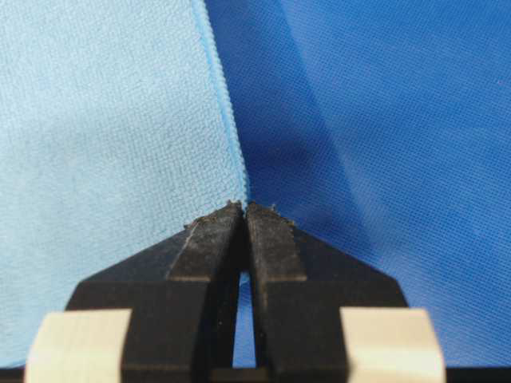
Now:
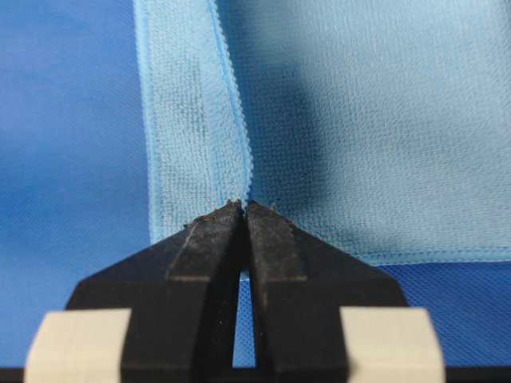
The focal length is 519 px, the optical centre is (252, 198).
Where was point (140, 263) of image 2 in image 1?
on the gripper
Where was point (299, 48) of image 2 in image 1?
out of view
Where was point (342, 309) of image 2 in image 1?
on the gripper
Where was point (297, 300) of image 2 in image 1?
on the gripper
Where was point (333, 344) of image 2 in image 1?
on the gripper
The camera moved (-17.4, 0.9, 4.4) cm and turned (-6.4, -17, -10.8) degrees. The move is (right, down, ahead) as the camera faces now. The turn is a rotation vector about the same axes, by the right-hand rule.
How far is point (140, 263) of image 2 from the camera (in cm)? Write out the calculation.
Match in image 1: it moves with the camera, so can't triangulate
Estimated depth ≈ 9.3 cm
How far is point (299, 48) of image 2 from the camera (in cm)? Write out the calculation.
Match in image 1: out of view, so can't triangulate
Estimated depth ≈ 19.2 cm
